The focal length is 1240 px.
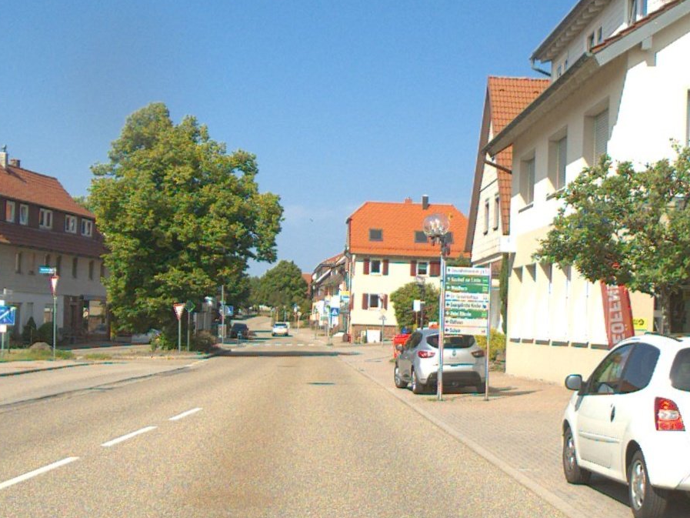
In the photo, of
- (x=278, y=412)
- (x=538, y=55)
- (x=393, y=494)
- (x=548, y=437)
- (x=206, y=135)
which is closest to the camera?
(x=393, y=494)

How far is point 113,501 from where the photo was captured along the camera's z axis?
11027 mm

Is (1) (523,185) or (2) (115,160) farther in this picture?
(2) (115,160)

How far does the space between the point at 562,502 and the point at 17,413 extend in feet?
46.8

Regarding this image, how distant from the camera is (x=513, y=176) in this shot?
37827 mm

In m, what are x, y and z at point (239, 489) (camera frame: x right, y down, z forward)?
(-1.02, 2.12, 11.94)

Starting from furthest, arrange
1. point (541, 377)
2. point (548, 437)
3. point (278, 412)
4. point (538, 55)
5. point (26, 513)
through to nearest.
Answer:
point (538, 55) → point (541, 377) → point (278, 412) → point (548, 437) → point (26, 513)

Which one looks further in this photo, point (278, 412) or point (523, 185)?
point (523, 185)

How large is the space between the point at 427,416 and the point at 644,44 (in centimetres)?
871

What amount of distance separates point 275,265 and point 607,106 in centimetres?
3988

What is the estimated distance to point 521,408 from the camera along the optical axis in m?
23.9

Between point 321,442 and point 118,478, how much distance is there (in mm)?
4698

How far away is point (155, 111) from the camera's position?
2549 inches

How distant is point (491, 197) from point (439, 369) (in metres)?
22.6

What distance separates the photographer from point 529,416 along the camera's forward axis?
21973 millimetres

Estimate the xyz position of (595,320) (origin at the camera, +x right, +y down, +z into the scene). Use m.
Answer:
(5.52, 1.29, 27.36)

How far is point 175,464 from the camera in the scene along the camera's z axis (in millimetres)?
14121

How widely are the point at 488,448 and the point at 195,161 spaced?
158 feet

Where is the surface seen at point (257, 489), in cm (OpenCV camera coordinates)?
(-85, 212, 1194)

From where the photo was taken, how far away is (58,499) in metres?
11.2

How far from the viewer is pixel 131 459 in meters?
14.6

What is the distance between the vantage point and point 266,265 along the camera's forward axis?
214 ft

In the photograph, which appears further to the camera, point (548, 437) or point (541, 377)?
point (541, 377)
